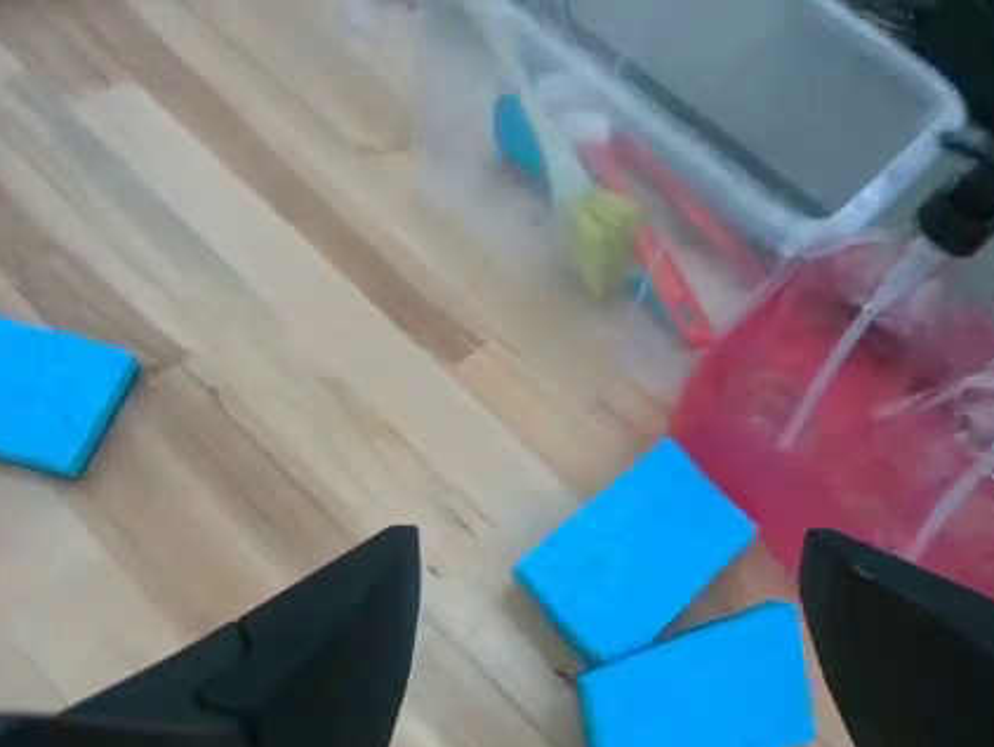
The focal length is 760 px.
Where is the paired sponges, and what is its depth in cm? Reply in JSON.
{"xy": [637, 554], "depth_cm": 33.8}
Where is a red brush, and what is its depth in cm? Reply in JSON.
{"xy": [672, 286], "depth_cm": 38.0}
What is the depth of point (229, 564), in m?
0.326
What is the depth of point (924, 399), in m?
0.344
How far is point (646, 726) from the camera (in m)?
0.306
